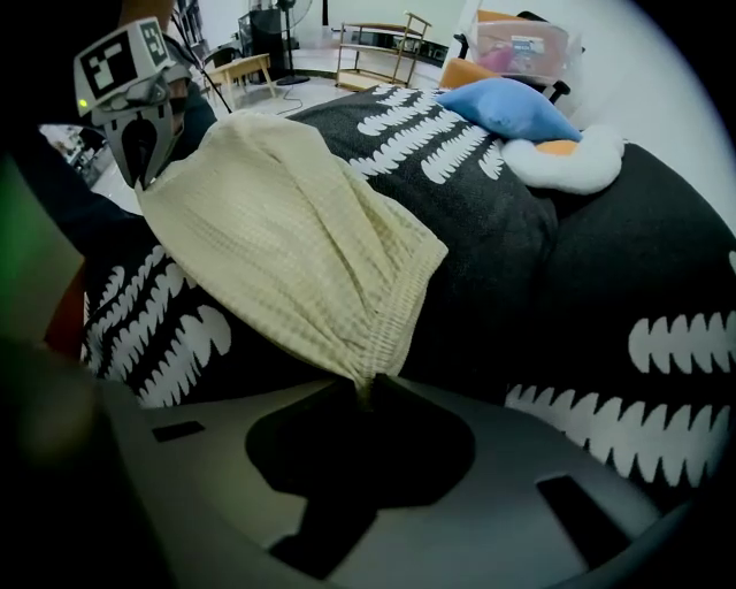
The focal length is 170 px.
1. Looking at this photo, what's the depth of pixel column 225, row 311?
0.122 m.
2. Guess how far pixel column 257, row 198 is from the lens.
0.135 m.
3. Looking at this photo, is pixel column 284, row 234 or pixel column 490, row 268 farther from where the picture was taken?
Pixel column 490, row 268.
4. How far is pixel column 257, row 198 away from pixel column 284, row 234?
0.054 m.
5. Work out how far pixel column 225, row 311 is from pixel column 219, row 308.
0.008 m.
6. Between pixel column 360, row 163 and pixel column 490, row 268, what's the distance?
0.212 m.
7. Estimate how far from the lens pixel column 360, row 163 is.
0.205 m.
